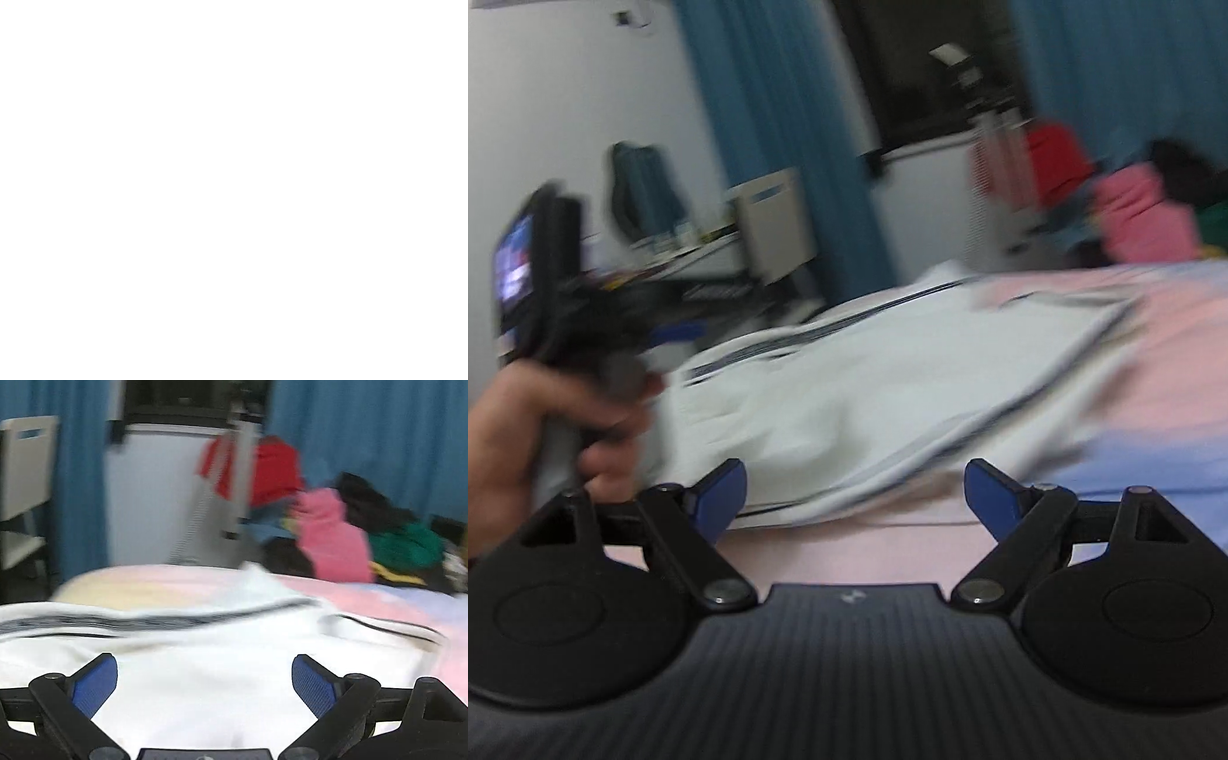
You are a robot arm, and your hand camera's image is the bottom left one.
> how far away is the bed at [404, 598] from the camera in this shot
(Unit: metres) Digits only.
0.644
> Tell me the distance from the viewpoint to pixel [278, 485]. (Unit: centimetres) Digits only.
131.4
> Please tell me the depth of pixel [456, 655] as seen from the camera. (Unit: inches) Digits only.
20.4
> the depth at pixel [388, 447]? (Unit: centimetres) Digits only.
156.0
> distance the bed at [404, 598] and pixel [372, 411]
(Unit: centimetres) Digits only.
126.2
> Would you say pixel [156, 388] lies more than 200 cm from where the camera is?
No.
